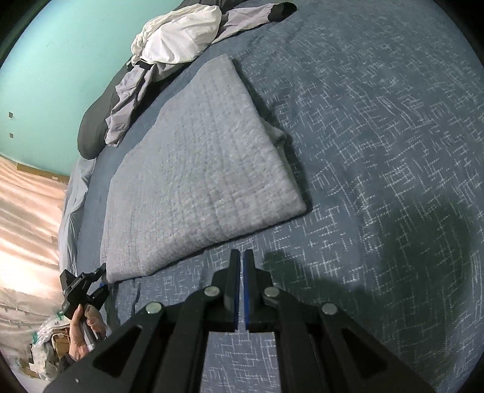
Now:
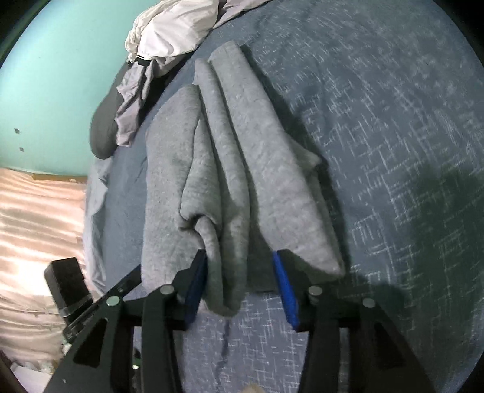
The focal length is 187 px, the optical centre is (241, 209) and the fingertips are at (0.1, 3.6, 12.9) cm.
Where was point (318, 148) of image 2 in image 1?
[285, 129]
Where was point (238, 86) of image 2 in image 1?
[226, 85]
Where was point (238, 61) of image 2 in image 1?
[228, 69]
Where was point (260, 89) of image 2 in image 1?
[243, 88]
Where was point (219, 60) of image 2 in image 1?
[212, 67]
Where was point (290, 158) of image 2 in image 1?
[259, 125]
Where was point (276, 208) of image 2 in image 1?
[247, 160]
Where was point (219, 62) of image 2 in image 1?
[212, 69]
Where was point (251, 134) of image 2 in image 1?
[232, 116]
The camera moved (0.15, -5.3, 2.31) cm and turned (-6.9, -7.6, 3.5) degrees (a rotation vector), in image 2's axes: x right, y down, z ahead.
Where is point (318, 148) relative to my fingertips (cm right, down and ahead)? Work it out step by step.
Match in image 1: (285, 129)
Lens distortion: too large to triangulate
Depth by eye: about 12.0 cm
Right of the camera: about 5.5 cm
Down from the camera: about -4.3 cm
From the fingertips = (right, down, depth) - fingertips = (5.5, -4.3, 12.0) - (0.1, 3.6, 12.9) = (5.4, -7.9, -0.9) cm
Between the fingers? no
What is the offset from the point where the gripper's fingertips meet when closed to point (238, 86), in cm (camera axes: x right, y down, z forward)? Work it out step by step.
Match in image 1: (226, 85)
Lens distortion: too large to triangulate
Depth by eye: about 15.1 cm
Right of the camera: about -0.3 cm
Down from the camera: about -11.9 cm
From the fingertips = (right, down, depth) - fingertips = (-0.3, -11.9, 15.1) - (0.1, 3.6, 12.9) = (-0.4, -15.5, 2.2) cm
Between the fingers? no
